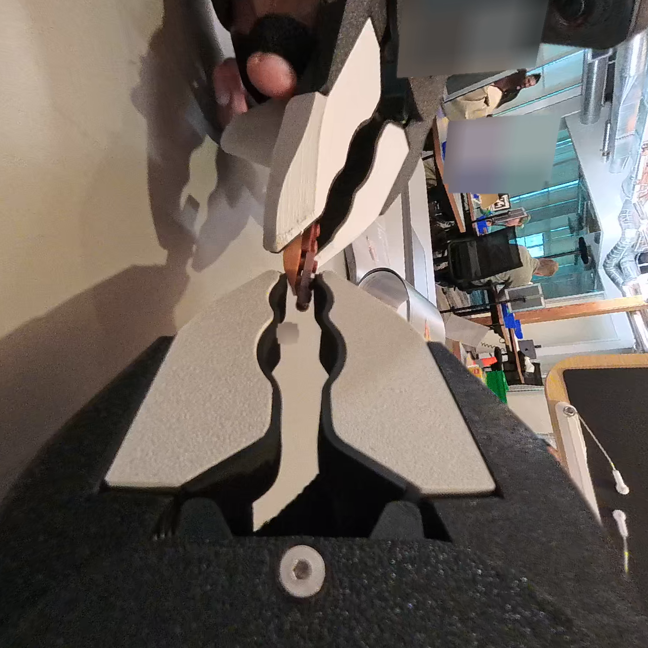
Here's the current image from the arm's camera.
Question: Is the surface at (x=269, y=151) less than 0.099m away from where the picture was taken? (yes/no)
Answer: no

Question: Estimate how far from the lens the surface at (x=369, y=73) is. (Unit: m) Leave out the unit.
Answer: 0.149

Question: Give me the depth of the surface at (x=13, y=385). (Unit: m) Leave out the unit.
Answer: 0.111

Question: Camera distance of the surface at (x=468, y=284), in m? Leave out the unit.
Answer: 4.102

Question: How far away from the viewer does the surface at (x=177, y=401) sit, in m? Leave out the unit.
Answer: 0.078

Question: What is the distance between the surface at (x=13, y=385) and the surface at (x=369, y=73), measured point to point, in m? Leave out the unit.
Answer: 0.165

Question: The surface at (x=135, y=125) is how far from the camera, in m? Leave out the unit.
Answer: 0.161

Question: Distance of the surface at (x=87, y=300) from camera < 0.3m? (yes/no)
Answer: yes

